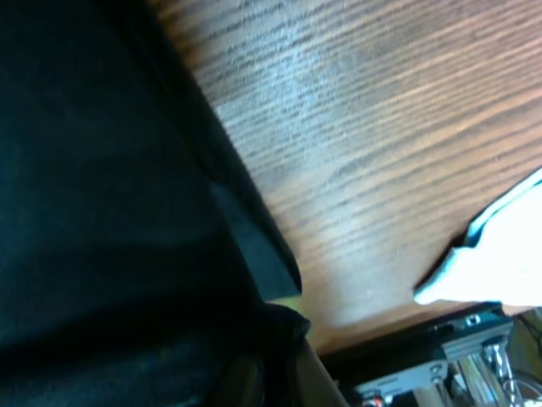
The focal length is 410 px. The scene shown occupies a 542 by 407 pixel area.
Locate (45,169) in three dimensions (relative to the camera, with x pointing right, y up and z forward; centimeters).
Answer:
(-6.0, 0.9, 10.9)

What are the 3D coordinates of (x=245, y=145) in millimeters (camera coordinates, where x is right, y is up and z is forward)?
(-8, 18, 128)

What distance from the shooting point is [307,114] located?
12.3cm

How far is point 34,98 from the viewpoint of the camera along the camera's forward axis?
95mm

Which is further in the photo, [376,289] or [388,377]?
[388,377]

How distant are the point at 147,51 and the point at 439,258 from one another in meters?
0.189

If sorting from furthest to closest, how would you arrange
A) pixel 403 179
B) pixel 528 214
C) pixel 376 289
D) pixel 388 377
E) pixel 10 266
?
pixel 388 377, pixel 376 289, pixel 528 214, pixel 403 179, pixel 10 266

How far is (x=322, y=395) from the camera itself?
63 millimetres

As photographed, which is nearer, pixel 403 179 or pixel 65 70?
pixel 65 70

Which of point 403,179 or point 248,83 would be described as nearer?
point 248,83

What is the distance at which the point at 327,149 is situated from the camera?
0.137 metres

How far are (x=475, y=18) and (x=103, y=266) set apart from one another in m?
0.133

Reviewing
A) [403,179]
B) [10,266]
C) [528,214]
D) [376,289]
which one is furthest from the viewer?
[376,289]

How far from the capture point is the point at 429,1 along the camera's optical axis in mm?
102

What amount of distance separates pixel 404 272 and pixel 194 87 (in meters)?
0.167

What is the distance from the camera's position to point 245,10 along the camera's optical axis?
0.310 ft

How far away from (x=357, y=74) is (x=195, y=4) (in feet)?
0.160

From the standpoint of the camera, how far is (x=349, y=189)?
0.156m

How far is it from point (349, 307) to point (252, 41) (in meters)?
0.187

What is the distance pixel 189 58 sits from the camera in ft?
0.332

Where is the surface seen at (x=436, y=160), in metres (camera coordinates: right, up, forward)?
(0.063, 0.016, 0.153)

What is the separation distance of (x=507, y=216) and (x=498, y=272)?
61 mm

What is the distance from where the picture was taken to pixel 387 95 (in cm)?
12.3
